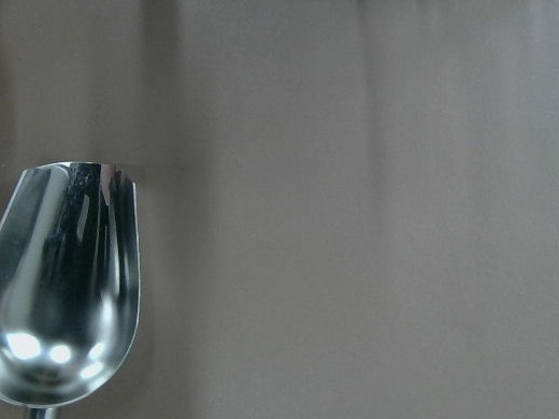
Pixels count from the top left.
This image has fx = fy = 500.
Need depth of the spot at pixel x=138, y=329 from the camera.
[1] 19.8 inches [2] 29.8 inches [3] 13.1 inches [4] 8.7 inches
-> [3]
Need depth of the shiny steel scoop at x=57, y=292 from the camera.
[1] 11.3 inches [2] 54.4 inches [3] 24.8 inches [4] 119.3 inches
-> [1]
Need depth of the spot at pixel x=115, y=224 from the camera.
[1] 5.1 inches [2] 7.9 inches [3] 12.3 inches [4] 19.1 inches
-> [3]
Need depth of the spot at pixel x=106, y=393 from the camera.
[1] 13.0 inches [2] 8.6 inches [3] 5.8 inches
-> [1]
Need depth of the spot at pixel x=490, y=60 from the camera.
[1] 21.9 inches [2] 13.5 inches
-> [2]
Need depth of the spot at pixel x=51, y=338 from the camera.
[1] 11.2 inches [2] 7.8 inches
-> [1]
